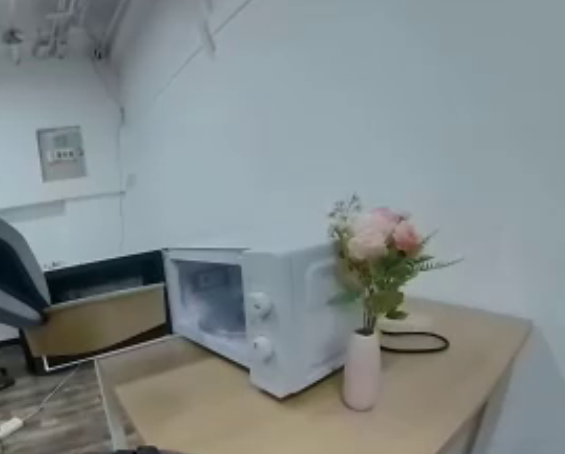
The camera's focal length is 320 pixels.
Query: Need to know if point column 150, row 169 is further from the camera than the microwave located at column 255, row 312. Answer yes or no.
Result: Yes.
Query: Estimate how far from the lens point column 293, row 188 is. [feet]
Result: 4.9ft.
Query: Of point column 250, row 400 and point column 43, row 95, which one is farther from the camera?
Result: Point column 43, row 95.
